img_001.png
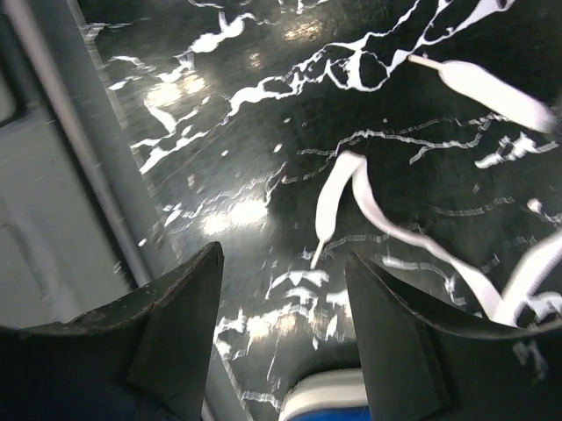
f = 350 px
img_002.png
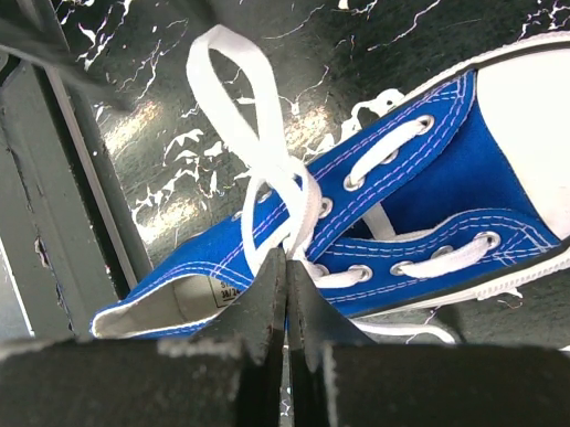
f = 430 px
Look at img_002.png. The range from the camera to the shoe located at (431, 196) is 16.4 cm.
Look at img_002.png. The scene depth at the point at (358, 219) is 16.2 cm.
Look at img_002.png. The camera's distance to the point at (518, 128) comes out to 14.7 cm.
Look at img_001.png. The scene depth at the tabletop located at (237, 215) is 19.9 cm.
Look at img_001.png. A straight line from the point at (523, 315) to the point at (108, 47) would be 27.0 cm long.
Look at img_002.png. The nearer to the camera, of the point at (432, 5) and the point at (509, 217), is the point at (509, 217).
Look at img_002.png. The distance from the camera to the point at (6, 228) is 38.5 cm.
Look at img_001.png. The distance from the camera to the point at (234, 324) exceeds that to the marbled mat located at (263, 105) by 3.9 cm.
